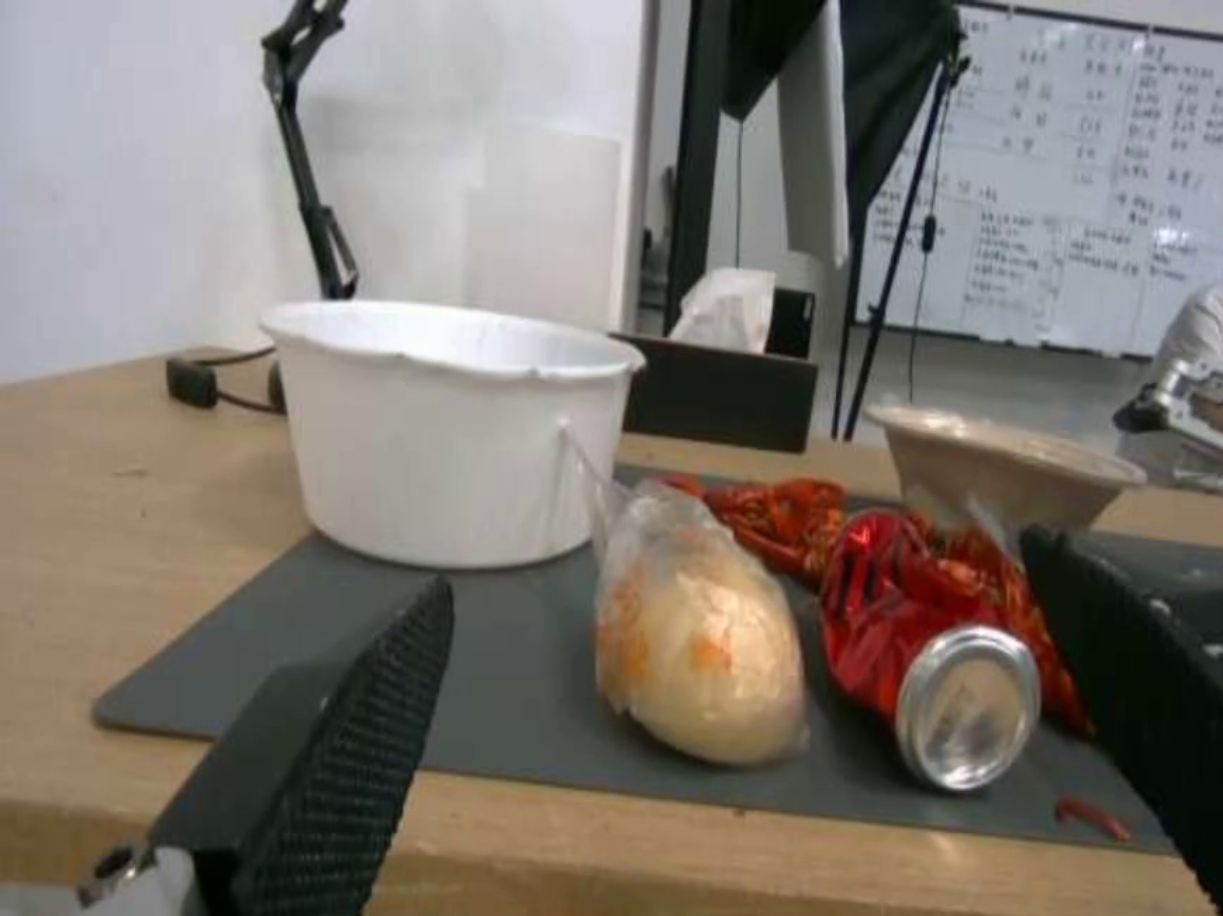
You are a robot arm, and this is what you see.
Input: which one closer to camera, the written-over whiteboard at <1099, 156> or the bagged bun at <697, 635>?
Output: The bagged bun
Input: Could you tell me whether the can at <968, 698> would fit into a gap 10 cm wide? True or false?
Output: True
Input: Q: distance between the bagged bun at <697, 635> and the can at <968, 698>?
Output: 9.8 cm
